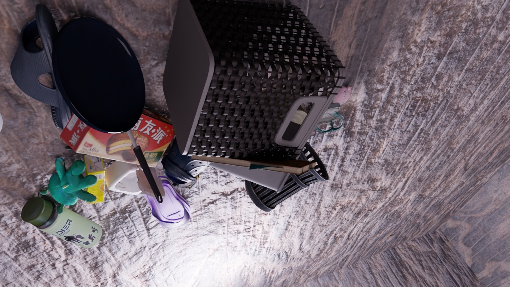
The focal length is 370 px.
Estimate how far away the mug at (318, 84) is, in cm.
96.6
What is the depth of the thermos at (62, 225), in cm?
98.2
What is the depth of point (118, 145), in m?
0.74
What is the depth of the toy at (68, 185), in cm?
85.6
